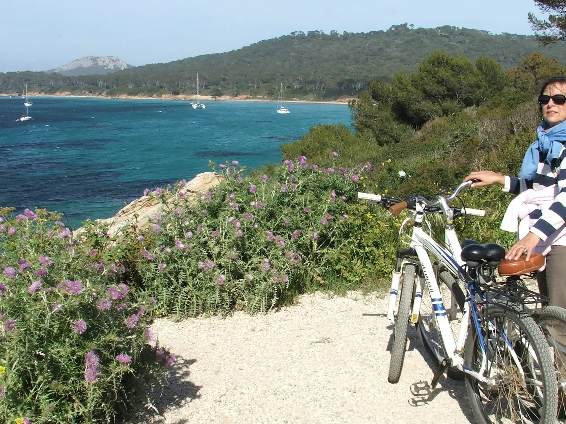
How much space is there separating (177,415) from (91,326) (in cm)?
89

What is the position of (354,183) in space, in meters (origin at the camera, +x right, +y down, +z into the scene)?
(0.78, -0.31, 6.11)

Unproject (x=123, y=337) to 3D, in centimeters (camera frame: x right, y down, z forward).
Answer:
(-83, 66, 300)

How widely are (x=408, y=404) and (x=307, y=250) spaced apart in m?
2.26

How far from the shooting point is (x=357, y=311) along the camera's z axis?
16.1ft

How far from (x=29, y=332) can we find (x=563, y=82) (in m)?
2.92

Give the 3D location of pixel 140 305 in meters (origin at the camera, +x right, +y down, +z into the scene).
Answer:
(-0.81, 0.54, 3.27)

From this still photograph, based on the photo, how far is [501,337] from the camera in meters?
2.78

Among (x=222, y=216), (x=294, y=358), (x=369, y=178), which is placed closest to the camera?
(x=294, y=358)

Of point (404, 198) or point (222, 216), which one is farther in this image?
point (222, 216)

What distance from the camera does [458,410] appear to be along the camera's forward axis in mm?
3316

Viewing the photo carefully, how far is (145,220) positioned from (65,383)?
637cm

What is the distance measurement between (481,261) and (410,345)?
5.19 ft

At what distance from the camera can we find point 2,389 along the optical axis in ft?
8.42

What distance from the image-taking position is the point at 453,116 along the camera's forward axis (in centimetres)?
2621

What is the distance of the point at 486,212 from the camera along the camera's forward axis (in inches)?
244

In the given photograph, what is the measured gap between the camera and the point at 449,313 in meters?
3.58

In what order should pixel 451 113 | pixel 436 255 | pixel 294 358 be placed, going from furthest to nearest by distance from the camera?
pixel 451 113 > pixel 294 358 > pixel 436 255

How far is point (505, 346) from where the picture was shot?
2777 mm

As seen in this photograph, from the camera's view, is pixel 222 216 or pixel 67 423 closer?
pixel 67 423

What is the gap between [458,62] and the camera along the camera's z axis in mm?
31990

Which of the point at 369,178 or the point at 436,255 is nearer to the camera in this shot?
the point at 436,255

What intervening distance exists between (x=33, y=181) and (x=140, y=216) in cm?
3088
